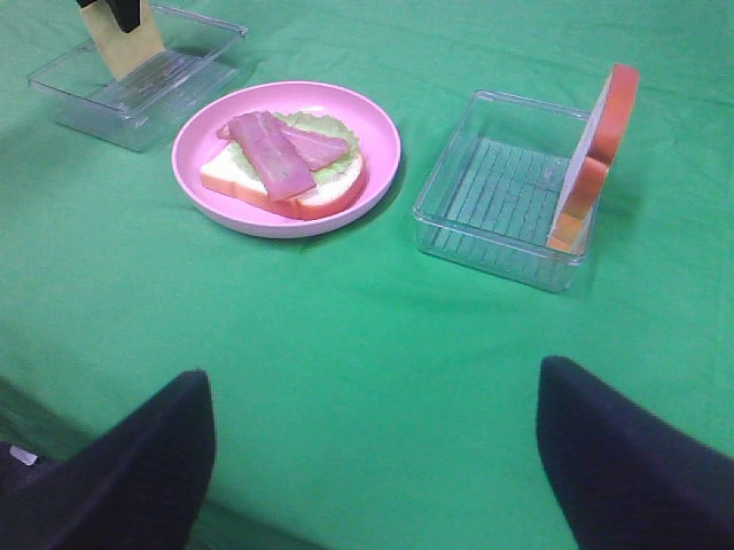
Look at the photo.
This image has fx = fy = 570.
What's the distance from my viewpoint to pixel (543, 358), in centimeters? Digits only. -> 41.0
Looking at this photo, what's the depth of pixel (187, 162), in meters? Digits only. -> 0.521
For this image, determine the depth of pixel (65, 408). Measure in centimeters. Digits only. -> 38.8
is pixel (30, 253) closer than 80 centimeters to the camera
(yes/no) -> Yes.
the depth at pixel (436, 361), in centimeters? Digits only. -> 40.8
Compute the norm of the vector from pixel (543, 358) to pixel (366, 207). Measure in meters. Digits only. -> 0.185
